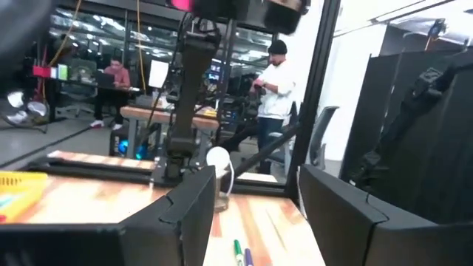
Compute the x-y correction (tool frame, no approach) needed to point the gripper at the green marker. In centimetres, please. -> I'd say 0.9 cm left and 30.3 cm down.
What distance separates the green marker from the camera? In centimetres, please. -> 43.9 cm.
